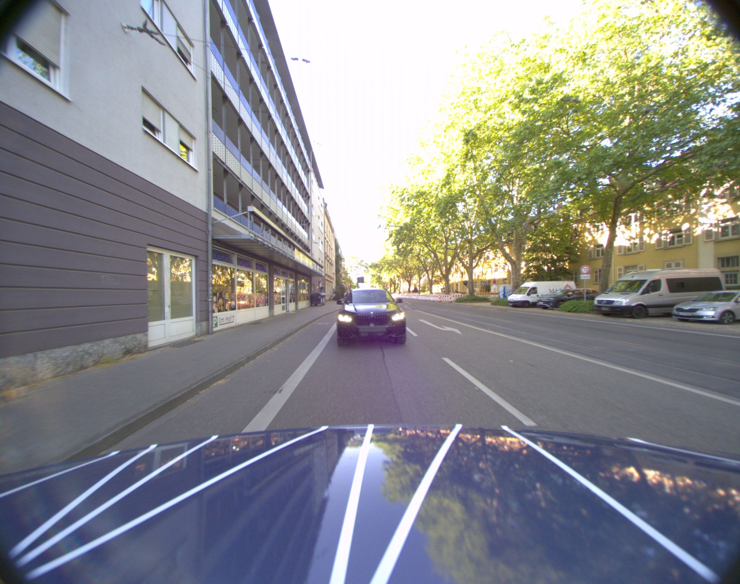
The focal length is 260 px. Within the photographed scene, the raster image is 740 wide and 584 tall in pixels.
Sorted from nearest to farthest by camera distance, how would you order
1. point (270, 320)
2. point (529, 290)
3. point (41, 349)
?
point (41, 349) → point (270, 320) → point (529, 290)

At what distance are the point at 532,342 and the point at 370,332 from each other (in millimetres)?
5004

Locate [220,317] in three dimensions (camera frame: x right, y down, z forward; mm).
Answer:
(-5450, 803, 9390)

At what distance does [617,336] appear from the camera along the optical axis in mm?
8659

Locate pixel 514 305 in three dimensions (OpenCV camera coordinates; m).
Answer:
(12.91, 0.96, 23.42)

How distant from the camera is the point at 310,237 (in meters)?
27.2

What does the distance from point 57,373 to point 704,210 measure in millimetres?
36902

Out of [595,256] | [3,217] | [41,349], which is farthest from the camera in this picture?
[595,256]

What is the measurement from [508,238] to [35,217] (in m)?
46.6

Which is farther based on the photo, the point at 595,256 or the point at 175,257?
the point at 595,256

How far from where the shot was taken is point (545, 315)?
53.9 feet

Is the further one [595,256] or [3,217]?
[595,256]

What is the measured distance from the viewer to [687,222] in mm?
22150

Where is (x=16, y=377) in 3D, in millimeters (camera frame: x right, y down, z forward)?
(-4988, 1156, 3646)

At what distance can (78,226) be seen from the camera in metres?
4.53

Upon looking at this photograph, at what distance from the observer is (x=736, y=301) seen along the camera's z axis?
11.2 meters

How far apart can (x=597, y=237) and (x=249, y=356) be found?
38.9m

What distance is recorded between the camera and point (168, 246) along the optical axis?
6655mm

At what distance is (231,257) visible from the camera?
10817 mm

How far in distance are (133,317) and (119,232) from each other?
5.81 feet

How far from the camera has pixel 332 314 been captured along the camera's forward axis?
1964cm

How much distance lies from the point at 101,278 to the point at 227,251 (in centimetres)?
501

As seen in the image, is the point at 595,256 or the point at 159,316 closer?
the point at 159,316
